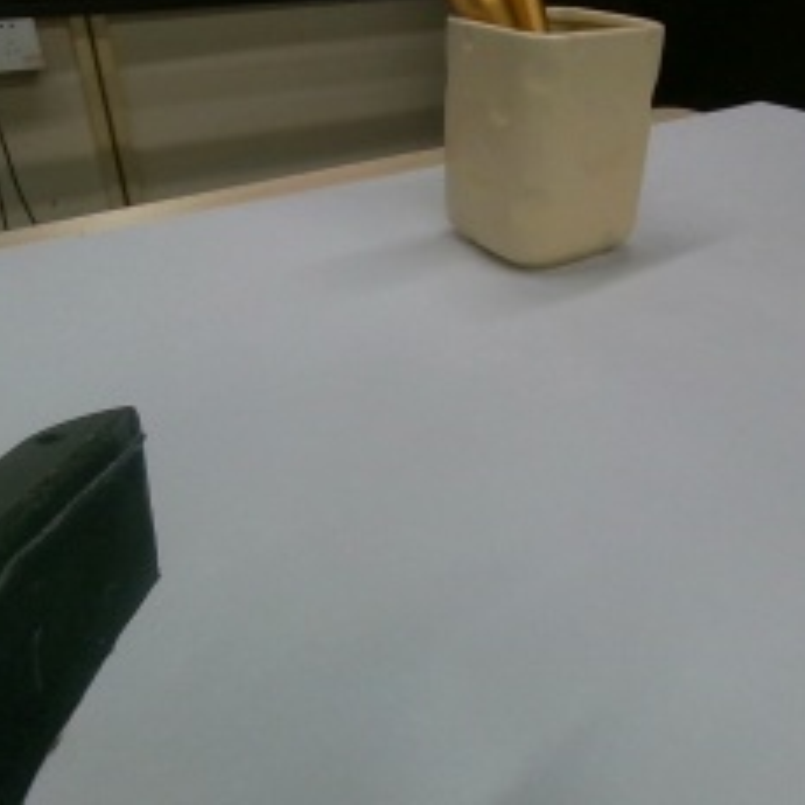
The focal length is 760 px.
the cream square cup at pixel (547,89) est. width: 96 mm
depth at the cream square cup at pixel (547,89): 325 mm
